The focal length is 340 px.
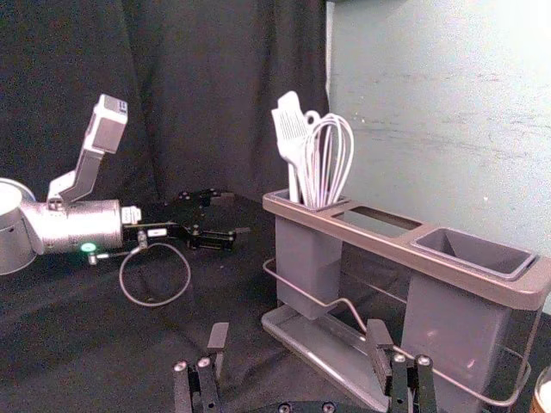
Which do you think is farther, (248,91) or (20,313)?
(248,91)

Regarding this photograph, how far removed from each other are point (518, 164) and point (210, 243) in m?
0.605

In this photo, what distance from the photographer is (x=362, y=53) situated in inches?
32.77

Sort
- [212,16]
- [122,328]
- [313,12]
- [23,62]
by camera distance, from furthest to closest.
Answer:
[313,12], [212,16], [23,62], [122,328]

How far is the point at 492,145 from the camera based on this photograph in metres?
0.667

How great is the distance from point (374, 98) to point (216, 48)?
1.314 ft

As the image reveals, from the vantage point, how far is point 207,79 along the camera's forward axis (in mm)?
818

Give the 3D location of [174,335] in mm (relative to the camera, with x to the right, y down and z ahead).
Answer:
(-115, 146, 385)

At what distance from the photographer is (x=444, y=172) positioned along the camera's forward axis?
2.462 ft

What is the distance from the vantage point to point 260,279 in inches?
19.32

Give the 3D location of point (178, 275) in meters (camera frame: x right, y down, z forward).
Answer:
(-0.140, 0.100, 0.492)

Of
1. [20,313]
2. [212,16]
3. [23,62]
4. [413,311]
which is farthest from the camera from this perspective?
[212,16]

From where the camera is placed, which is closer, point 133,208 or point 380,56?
point 133,208

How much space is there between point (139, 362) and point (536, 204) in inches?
28.26

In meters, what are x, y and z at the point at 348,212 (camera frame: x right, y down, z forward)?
(0.067, 0.005, 0.309)

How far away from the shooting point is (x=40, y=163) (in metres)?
0.681

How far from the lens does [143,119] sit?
766 mm

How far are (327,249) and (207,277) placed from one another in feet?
0.742

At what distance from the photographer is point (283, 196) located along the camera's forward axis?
0.346m

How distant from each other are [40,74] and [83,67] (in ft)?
0.246

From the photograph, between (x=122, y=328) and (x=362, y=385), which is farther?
(x=122, y=328)

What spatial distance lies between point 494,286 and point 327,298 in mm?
185

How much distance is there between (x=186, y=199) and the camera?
442mm
